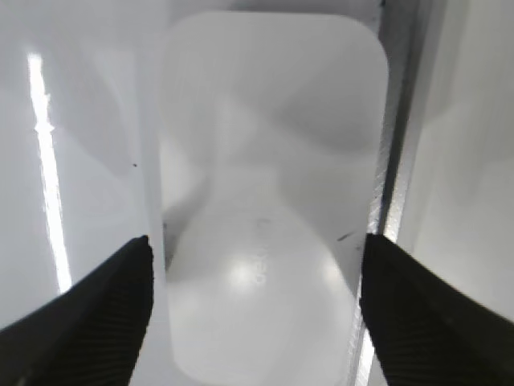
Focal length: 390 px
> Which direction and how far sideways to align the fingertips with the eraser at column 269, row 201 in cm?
right: 0.4
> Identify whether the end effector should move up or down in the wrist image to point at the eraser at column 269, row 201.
up
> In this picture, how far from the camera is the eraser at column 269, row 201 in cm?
10.6
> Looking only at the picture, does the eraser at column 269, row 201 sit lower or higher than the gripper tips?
higher
